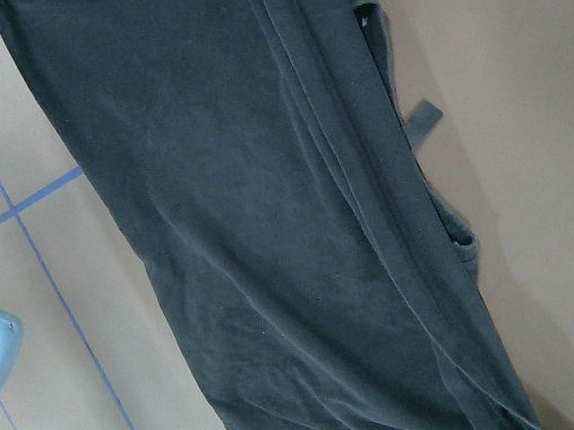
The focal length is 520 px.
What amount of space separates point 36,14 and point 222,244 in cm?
28.6

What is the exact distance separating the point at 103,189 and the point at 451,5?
1.256ft

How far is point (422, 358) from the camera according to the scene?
1.424 feet

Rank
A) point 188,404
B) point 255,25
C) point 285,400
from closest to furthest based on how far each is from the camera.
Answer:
point 255,25 < point 285,400 < point 188,404

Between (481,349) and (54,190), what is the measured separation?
49.9 centimetres

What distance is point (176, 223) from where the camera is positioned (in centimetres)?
52.5

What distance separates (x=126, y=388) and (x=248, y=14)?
1.770 ft

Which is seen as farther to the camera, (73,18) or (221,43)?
(73,18)

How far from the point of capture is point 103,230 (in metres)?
0.604

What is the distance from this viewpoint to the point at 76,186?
0.599 m

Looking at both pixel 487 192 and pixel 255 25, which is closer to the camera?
pixel 487 192

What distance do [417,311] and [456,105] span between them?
151mm

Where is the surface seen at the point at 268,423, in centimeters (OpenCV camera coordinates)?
(-1.9, 21.9, 55.9)

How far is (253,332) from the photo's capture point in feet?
1.728

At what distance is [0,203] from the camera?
702 mm

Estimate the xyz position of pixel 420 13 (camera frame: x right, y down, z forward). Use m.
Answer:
(0.087, -0.131, 0.338)

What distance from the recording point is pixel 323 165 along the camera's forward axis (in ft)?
1.331

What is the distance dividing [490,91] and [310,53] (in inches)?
4.73

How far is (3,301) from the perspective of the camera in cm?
81.0

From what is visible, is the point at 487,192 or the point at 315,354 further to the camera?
the point at 315,354

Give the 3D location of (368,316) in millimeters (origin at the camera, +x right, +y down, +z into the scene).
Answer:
(68, 85, 446)

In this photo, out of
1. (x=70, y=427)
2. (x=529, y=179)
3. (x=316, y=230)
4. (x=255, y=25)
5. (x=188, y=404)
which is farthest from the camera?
(x=70, y=427)

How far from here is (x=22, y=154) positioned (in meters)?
0.633
